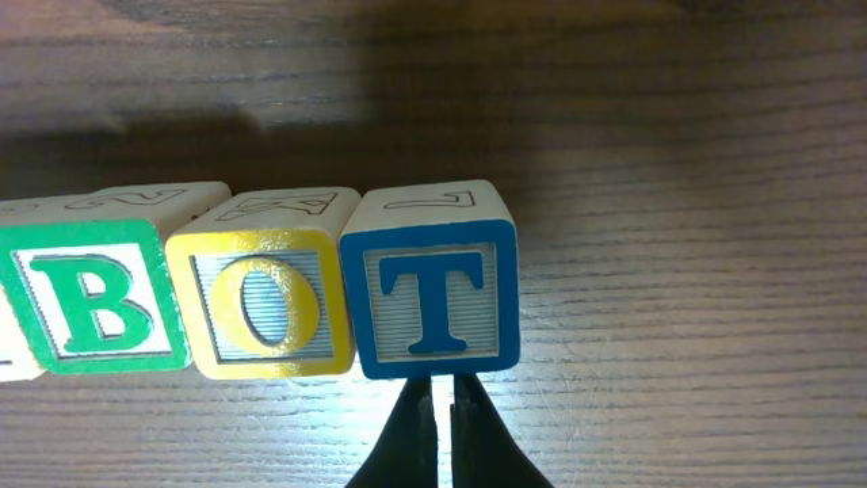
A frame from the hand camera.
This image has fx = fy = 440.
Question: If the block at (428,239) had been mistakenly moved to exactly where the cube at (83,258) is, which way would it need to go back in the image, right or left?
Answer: Right

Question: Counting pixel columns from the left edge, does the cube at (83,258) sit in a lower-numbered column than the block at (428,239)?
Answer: Yes

